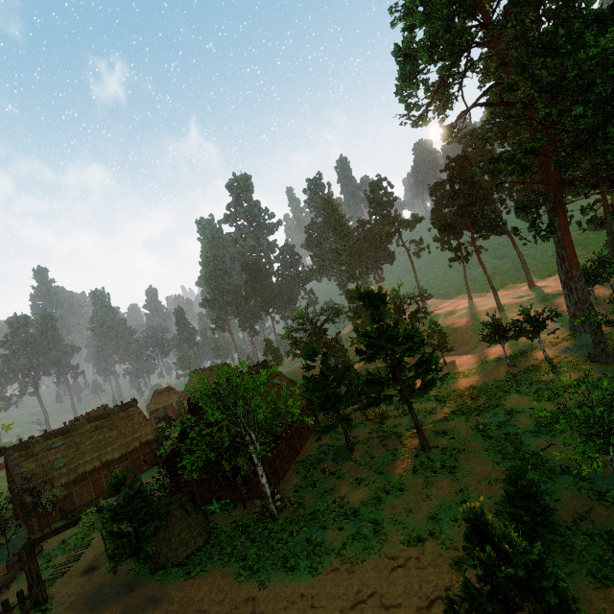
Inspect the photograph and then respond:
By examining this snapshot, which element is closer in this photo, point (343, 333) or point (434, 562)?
point (434, 562)

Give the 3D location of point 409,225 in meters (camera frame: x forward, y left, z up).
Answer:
(63.34, -21.08, 16.73)

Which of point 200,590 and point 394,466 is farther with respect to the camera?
point 394,466

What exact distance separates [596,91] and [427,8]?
69.1 feet

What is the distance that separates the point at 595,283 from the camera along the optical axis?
3522 cm

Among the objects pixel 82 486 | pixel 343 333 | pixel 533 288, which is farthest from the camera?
pixel 343 333

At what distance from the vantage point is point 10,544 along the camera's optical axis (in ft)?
89.1

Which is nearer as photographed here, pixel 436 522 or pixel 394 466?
pixel 436 522

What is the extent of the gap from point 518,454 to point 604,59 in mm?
27174

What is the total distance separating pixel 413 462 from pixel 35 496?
32.6m

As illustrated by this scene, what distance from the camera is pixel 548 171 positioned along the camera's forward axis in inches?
1184

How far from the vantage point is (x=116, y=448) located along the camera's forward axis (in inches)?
1335

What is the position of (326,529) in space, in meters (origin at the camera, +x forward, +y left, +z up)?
(16.81, -1.08, -12.16)

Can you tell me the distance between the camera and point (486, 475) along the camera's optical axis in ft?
53.2

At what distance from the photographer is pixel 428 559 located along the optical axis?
510 inches

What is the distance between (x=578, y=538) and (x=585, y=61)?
27.7 meters

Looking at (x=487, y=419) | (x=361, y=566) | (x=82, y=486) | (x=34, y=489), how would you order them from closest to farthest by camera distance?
(x=361, y=566) → (x=487, y=419) → (x=34, y=489) → (x=82, y=486)

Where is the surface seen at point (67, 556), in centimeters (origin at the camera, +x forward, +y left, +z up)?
(2214, 1726, -1802)

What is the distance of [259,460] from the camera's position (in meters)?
19.1

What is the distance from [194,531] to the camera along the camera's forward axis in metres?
18.8

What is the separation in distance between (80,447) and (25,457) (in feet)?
14.3

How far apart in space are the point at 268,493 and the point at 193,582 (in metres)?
5.50

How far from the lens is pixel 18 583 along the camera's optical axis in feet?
67.1
